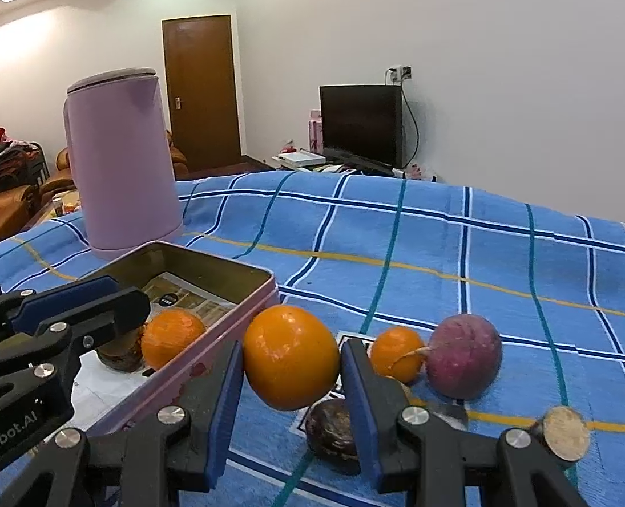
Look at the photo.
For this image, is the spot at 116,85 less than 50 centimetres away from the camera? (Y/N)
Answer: Y
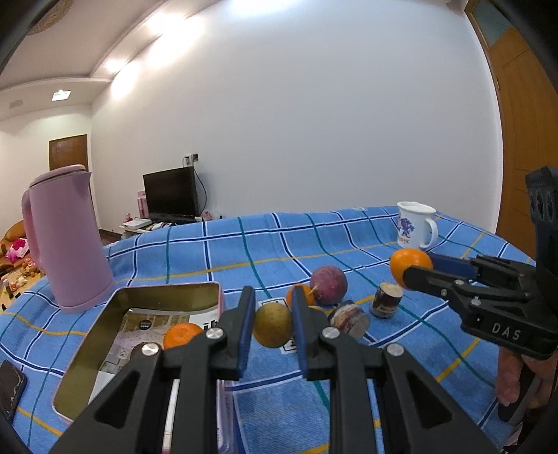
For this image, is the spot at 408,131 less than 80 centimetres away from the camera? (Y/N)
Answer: N
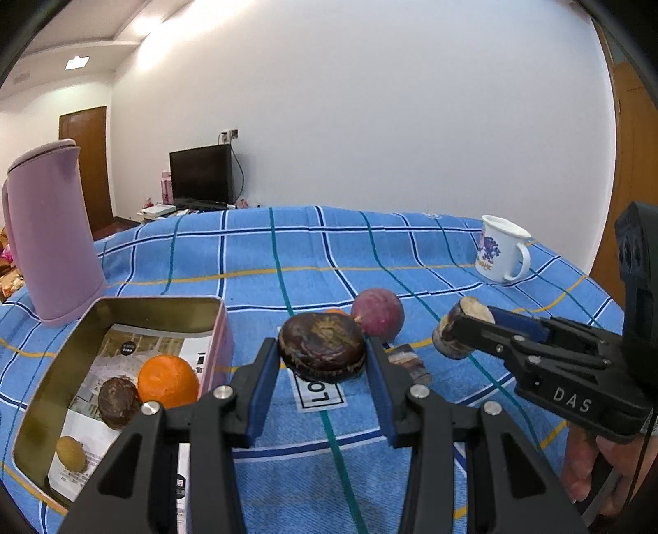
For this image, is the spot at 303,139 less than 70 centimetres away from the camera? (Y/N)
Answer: N
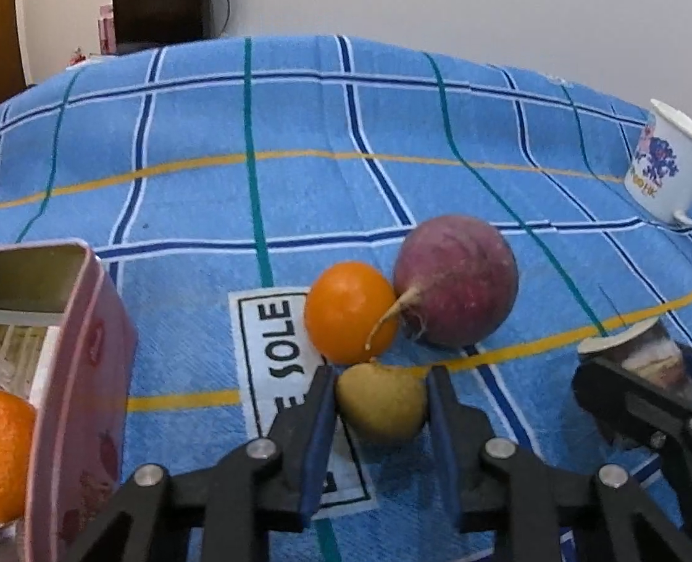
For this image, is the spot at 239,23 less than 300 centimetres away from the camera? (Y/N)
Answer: Y
